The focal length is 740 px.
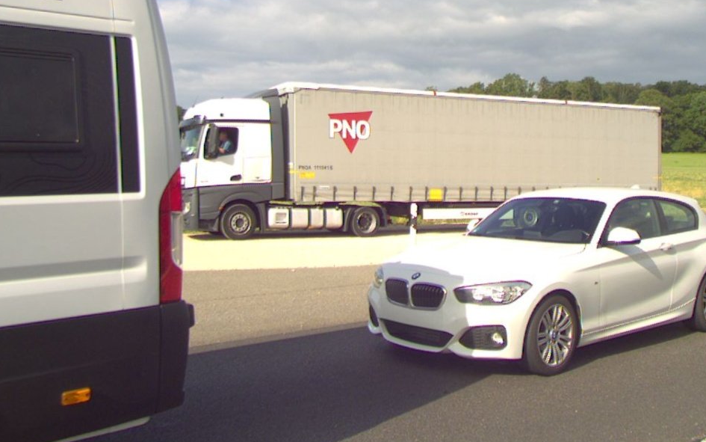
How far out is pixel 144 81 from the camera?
130 inches

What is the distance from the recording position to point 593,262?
6.07 metres

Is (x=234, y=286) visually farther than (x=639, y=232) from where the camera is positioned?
Yes

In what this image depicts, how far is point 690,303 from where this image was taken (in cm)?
713

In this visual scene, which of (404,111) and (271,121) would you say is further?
(404,111)

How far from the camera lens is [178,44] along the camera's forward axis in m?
3.34

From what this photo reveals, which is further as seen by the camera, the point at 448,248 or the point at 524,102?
the point at 524,102

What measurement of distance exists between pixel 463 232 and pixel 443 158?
48.8ft

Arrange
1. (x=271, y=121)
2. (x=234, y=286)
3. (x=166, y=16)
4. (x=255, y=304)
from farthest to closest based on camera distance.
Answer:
(x=271, y=121), (x=234, y=286), (x=255, y=304), (x=166, y=16)

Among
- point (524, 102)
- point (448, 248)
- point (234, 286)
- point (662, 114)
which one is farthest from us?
point (662, 114)

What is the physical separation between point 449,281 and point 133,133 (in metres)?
3.12

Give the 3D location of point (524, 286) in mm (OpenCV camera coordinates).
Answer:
(1288, 468, 5569)

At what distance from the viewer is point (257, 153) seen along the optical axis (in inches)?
770

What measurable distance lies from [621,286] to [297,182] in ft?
47.0

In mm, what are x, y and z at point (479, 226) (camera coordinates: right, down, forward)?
(1258, 51, 7352)

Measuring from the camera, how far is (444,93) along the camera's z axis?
2177cm

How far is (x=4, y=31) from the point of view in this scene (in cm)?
292

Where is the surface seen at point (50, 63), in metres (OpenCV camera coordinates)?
(-1.25, -0.63, 3.06)

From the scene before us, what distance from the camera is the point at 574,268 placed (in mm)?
5875

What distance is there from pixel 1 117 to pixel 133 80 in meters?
0.54

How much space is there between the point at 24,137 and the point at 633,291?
5193 millimetres

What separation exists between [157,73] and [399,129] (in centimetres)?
1812

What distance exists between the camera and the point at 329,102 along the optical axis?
66.7 ft
